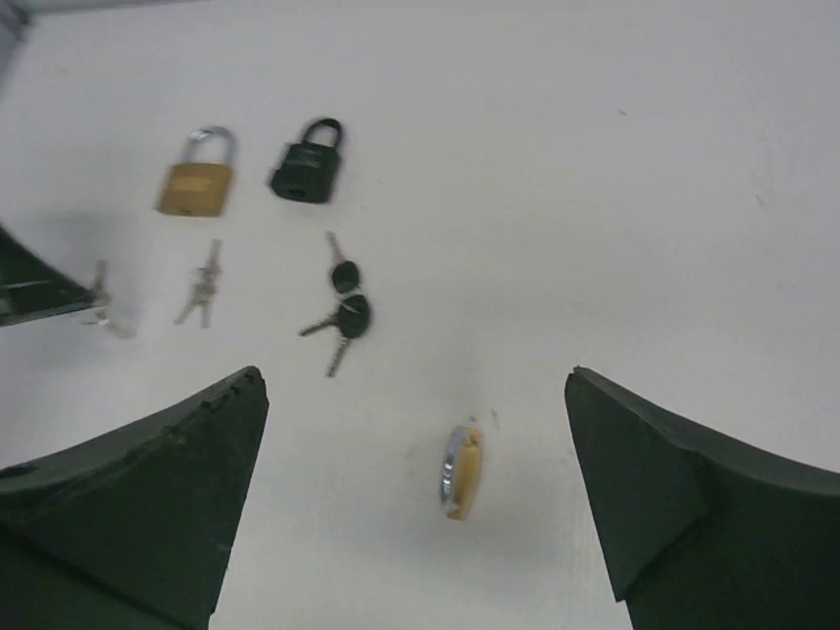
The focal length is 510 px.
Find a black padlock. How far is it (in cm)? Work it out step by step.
Location: (309, 166)
Edge pixels: (285, 152), (338, 167)
Apparent span = √((338 − 285)² + (167 − 152)²) = 55 px
Physical span ≈ 5.1 cm
Distance from the camera = focal length × physical span / apparent span = 510 × 5.1 / 55 = 47.3 cm
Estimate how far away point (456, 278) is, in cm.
41.6
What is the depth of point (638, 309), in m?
0.380
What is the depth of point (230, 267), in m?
0.460
